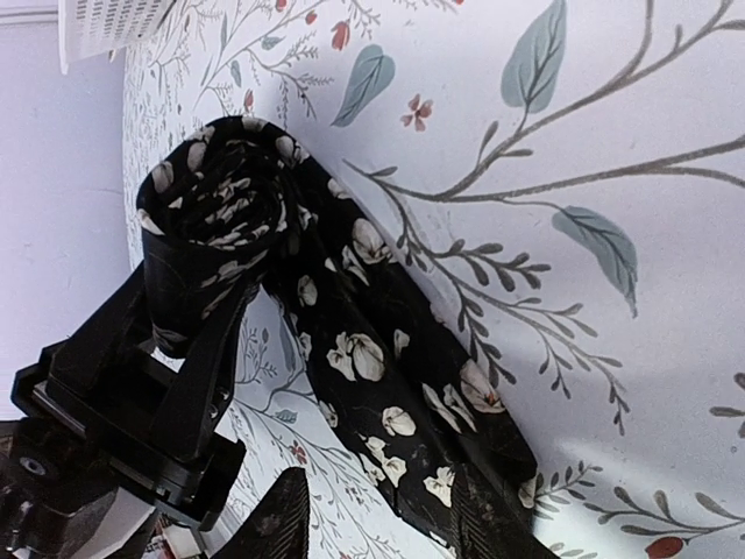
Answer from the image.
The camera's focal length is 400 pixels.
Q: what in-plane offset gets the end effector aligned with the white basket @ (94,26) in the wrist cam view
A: Left 24.7cm, up 18.5cm.
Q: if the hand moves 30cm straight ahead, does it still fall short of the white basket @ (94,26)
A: Nope.
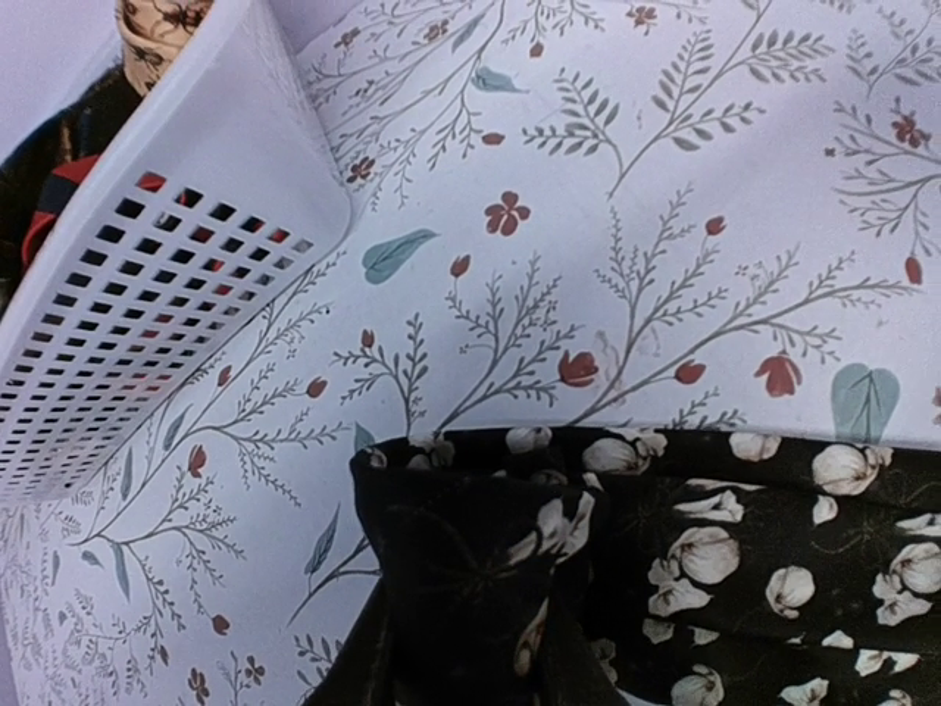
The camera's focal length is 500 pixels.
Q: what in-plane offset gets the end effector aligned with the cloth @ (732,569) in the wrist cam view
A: Right 5.8cm, up 0.3cm.
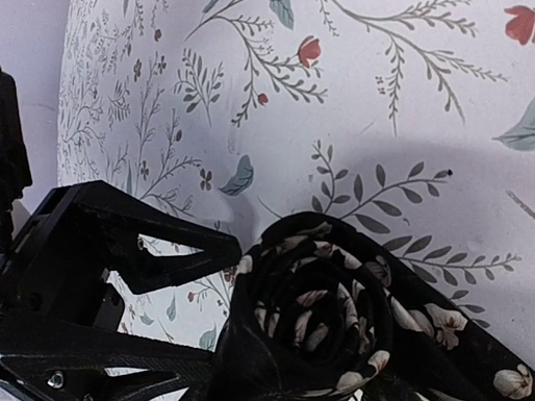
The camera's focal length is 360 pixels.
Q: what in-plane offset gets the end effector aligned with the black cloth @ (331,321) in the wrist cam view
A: Right 1.1cm, up 2.2cm.
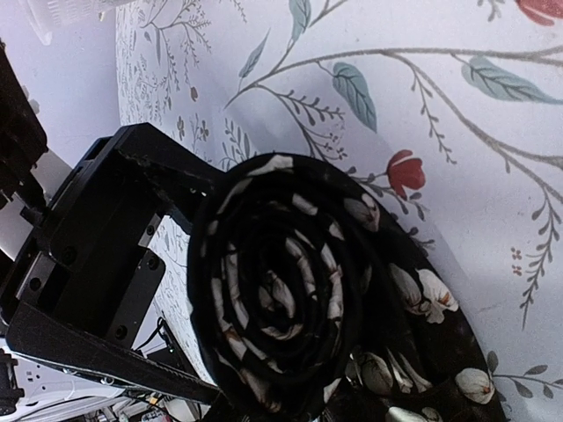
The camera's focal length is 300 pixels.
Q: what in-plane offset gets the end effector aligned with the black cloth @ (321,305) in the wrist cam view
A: Right 0.9cm, up 3.1cm.
